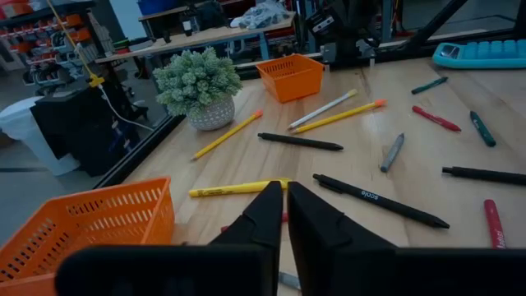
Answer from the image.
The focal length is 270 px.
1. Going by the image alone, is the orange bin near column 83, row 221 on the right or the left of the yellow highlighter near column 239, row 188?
left
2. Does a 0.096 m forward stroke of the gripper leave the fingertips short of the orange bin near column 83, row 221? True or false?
true
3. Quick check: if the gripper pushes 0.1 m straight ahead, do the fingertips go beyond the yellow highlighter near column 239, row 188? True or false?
false
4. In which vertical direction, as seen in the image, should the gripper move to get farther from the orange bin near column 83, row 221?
up
